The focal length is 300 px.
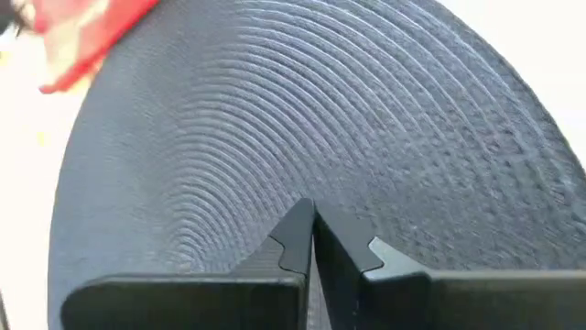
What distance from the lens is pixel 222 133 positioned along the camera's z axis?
0.17 meters

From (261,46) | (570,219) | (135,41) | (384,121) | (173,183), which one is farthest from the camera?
(135,41)

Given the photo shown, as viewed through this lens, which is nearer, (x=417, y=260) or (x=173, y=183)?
(x=417, y=260)

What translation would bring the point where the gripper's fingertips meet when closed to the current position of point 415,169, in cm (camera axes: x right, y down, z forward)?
(3.7, -1.7, 0.6)

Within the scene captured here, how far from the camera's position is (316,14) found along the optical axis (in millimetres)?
141

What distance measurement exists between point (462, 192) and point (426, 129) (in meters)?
0.03

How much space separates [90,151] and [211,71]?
14.4 centimetres

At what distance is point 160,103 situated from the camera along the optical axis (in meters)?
0.20

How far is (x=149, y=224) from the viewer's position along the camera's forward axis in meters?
0.20

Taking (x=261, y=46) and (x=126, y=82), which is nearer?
(x=261, y=46)

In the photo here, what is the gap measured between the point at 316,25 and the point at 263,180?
0.08 metres

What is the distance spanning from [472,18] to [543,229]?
3.04 inches

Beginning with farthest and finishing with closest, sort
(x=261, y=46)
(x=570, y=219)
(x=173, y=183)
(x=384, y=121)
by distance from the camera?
(x=173, y=183) → (x=261, y=46) → (x=384, y=121) → (x=570, y=219)

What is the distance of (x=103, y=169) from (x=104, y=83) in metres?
0.07

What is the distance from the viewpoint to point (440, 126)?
0.367 ft

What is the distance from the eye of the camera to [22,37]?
34.0 cm

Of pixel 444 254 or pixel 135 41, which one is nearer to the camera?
pixel 444 254

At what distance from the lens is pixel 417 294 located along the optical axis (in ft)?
0.12

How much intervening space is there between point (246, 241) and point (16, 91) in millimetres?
367

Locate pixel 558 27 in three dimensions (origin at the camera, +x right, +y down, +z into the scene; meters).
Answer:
(0.087, -0.045, 0.096)

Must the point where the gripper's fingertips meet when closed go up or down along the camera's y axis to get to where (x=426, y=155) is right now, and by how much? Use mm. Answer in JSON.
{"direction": "up", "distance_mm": 22}

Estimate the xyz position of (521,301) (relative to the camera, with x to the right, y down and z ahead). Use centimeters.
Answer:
(2.7, 1.6, 3.5)

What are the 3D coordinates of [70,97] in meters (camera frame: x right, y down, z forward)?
(-0.201, -0.061, 0.268)

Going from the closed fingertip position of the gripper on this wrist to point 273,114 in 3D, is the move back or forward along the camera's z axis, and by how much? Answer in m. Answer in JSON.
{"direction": "forward", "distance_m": 0.041}

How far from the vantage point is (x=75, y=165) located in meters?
0.26

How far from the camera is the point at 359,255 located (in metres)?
0.07

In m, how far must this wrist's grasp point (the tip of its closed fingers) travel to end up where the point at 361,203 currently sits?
0.02
